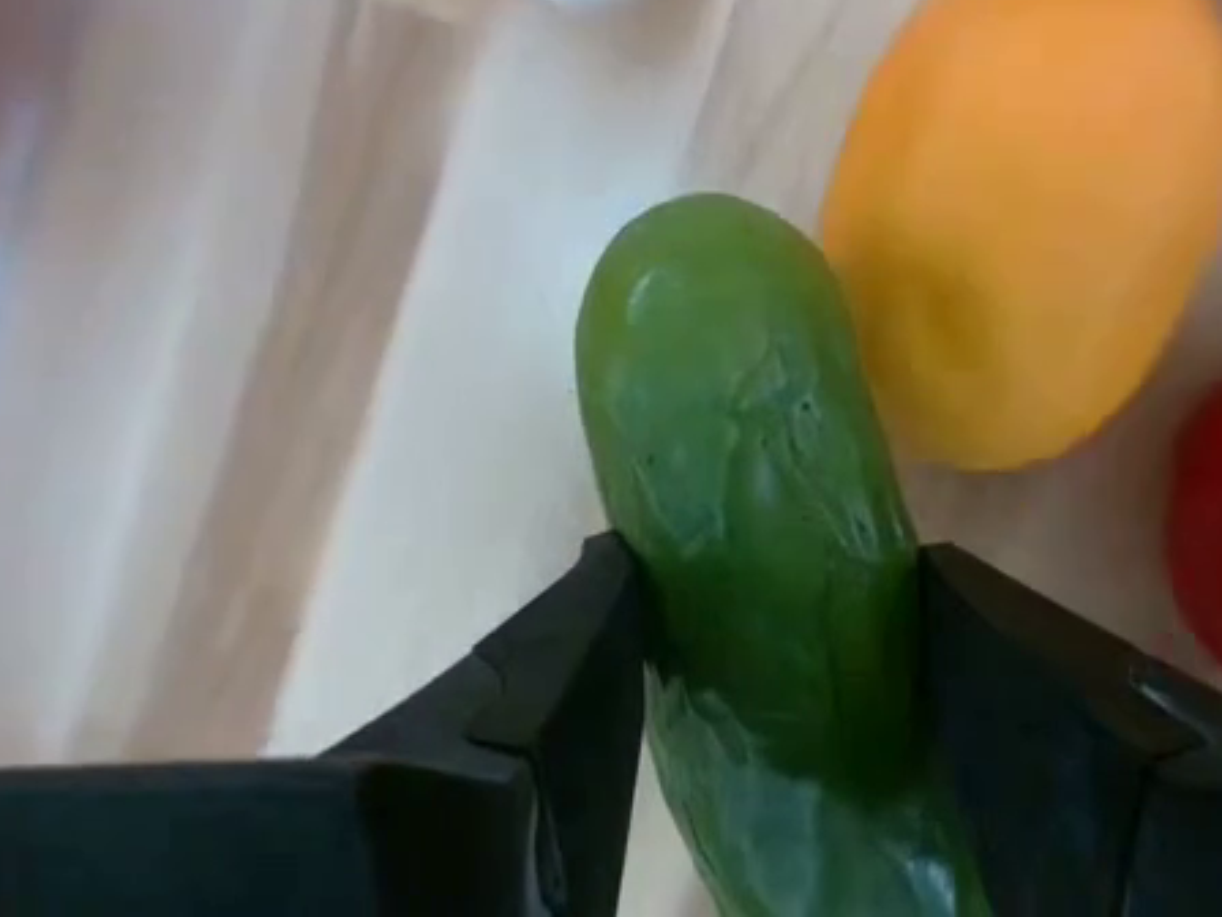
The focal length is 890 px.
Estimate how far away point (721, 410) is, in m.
0.098
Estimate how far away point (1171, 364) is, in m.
0.163
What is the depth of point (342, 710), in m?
0.190
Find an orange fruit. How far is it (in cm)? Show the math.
Position in the image: (1029, 197)
Edges: (854, 120), (1203, 260)
Span in the image = √((1203 − 854)² + (260 − 120)²) = 376 px
True span ≈ 5.2 cm
Distance = focal length × true span / span in the image = 890 × 5.2 / 376 = 12.3 cm
